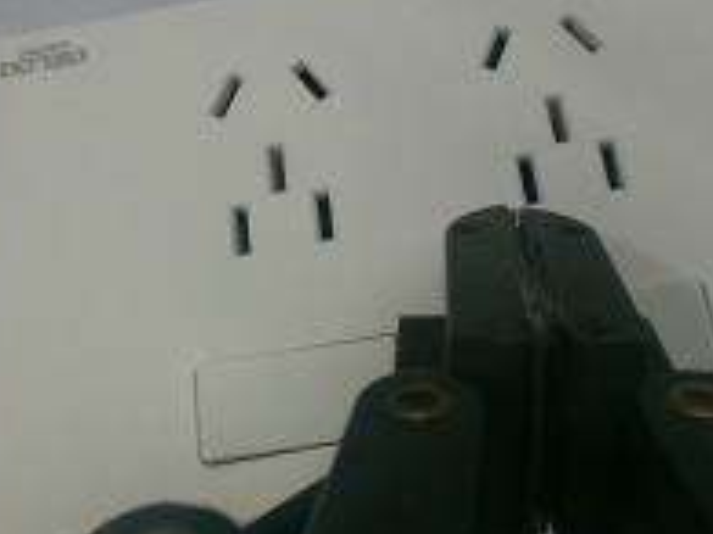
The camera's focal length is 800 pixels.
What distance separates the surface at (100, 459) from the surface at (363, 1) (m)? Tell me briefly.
Roughly 0.083 meters in a straight line.
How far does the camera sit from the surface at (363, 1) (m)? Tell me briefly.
Roughly 0.133 meters from the viewpoint.
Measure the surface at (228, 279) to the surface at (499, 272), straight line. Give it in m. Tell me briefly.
Estimated: 0.050 meters.
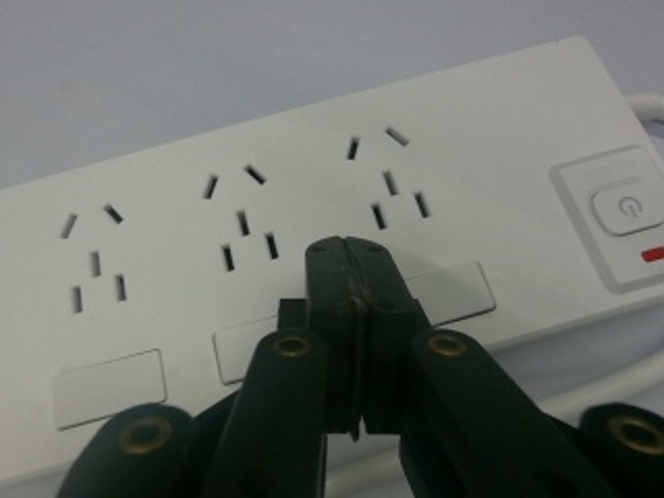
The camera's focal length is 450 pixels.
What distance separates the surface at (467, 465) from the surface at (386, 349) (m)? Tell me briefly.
Roughly 0.025 meters in a straight line.
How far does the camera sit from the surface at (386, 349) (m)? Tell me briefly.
Roughly 0.076 meters from the viewpoint.
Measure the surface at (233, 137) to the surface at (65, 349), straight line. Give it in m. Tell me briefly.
Estimated: 0.079 meters.
